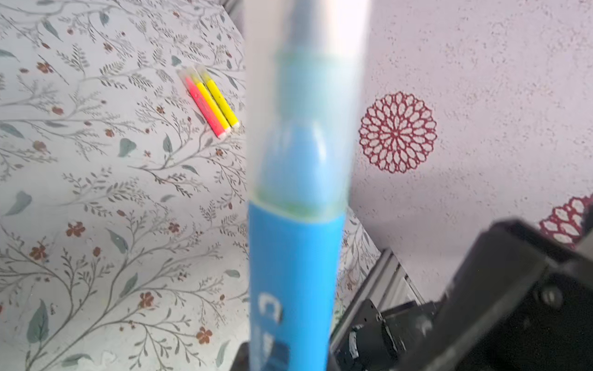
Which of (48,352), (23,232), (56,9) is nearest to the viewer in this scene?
(48,352)

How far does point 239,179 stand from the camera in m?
0.51

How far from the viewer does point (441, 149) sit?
673 mm

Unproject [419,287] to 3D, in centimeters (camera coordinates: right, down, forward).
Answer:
(29.3, 23.0, 76.3)

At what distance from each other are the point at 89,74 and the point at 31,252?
0.24m

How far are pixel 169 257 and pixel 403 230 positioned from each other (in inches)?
22.06

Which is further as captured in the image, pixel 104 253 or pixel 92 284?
pixel 104 253

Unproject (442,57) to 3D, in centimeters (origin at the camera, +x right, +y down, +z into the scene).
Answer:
(29.4, -24.4, 63.6)

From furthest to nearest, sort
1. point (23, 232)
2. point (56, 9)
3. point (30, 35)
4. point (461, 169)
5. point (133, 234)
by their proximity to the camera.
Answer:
point (461, 169) → point (56, 9) → point (30, 35) → point (133, 234) → point (23, 232)

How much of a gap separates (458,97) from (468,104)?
2.4 cm

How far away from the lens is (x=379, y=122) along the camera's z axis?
72.9cm

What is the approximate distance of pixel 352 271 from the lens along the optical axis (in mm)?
611

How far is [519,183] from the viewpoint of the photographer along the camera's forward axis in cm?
61.5

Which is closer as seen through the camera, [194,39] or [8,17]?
[8,17]

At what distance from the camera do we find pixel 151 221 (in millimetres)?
365

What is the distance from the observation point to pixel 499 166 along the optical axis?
0.63 m

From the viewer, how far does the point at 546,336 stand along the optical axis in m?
0.11

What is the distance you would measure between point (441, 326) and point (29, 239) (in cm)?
33.4

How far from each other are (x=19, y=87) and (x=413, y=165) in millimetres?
683

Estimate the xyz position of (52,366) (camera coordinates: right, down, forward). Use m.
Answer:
(-0.196, 0.135, 0.245)

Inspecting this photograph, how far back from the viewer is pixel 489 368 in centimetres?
13.0

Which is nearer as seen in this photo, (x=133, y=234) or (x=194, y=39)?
(x=133, y=234)

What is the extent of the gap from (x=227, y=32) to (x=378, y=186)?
1.645 ft
